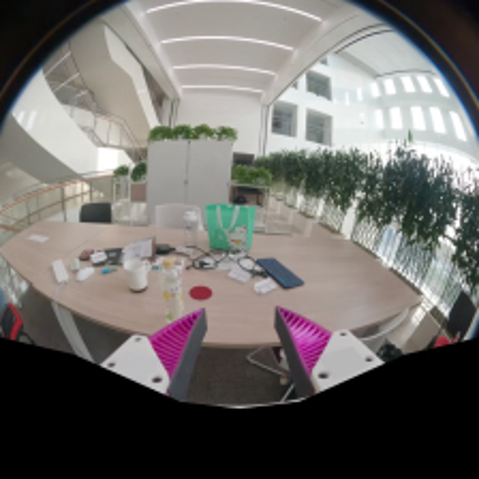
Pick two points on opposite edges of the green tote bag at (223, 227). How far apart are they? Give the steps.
True span: about 25.9 cm
Edge pixels: (207, 226), (254, 229)
Apparent span = sqrt((254 - 207)^2 + (229 - 226)^2) = 47 px
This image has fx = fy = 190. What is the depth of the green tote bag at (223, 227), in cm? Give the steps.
Distance = focal length * true span / apparent span = 190 * 25.9 / 47 = 104.7 cm
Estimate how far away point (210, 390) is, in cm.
100.2
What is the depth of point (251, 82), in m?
5.857
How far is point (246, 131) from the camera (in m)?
6.914
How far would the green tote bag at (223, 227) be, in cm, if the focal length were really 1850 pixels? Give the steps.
Distance = focal length * true span / apparent span = 1850 * 25.9 / 47 = 1019.5 cm
